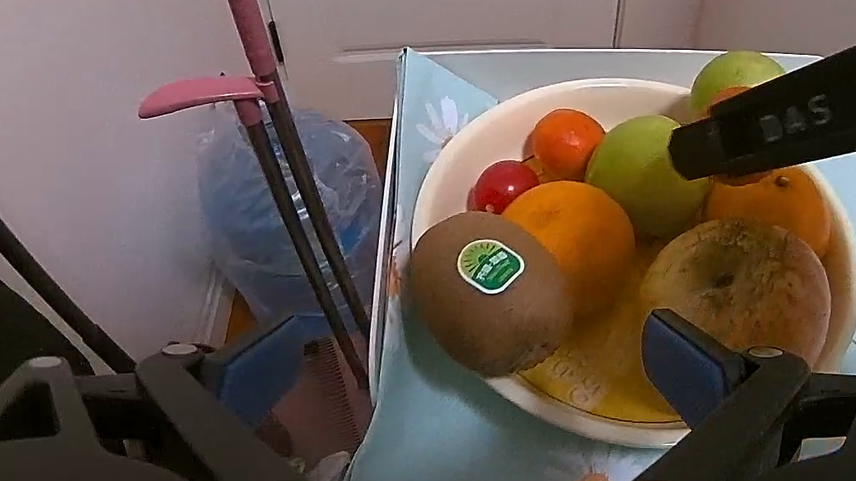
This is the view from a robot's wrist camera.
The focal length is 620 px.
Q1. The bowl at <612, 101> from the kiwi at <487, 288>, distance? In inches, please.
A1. 6.6 in

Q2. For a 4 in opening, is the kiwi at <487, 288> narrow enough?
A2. yes

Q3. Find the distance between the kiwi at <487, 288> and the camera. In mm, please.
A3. 197 mm

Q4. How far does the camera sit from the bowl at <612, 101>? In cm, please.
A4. 32.9 cm

